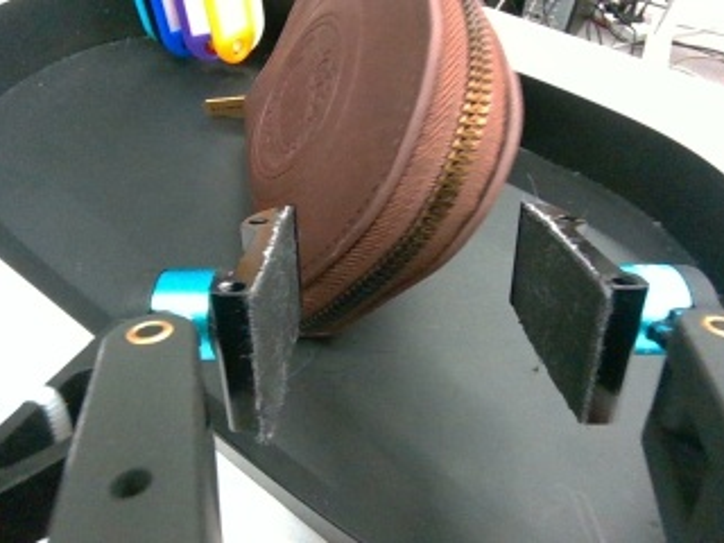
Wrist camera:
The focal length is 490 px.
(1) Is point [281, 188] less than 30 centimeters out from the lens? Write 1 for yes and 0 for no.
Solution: 1
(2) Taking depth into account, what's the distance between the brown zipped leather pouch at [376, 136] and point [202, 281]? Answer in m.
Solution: Straight line: 0.048 meters.
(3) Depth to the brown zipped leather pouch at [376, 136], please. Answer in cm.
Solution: The brown zipped leather pouch at [376, 136] sits about 10.4 centimeters away.
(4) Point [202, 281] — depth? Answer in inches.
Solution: 3.2 inches from the camera.
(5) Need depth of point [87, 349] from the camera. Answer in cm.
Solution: Close to 7.4 centimeters.
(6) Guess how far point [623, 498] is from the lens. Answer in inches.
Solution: Somewhere near 4.6 inches.
